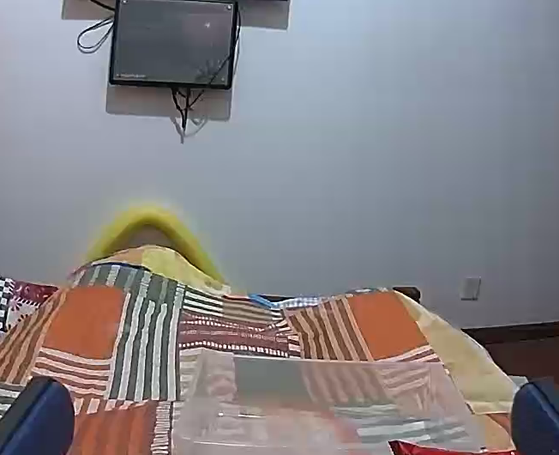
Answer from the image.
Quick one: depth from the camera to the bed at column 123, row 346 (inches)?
~31.4in
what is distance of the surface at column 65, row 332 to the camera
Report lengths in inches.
~31.0in
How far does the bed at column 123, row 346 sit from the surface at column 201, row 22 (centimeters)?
~112.4cm
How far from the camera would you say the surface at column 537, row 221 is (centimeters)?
~205.8cm
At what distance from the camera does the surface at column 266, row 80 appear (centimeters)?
~171.3cm
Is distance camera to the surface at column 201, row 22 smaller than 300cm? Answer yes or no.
Yes
